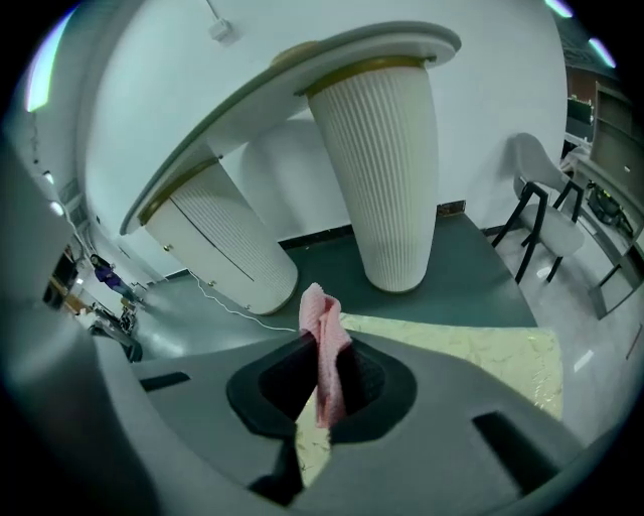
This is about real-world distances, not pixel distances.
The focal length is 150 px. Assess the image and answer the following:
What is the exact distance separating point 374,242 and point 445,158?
639 millimetres

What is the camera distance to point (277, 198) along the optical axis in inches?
32.82

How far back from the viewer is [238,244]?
21.14 inches

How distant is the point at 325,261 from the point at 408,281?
49.0 centimetres

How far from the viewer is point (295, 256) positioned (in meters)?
1.035

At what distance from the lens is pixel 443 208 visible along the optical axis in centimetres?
75.1

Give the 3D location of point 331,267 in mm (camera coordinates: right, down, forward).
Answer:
(48, 85, 858)

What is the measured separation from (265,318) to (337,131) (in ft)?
2.869

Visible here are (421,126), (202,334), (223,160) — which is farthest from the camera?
(202,334)

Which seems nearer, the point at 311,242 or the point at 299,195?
the point at 299,195

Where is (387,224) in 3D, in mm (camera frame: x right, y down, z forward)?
(168, -74, 372)

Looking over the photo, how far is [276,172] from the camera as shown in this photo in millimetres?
724

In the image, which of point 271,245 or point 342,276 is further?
point 342,276

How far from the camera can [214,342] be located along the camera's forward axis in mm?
773

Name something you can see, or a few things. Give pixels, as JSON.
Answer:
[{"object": "pink cloth", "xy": [324, 344]}]

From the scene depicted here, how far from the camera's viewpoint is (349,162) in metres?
0.298

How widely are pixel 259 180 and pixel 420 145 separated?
78.5 cm

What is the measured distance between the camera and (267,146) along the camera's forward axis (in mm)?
627
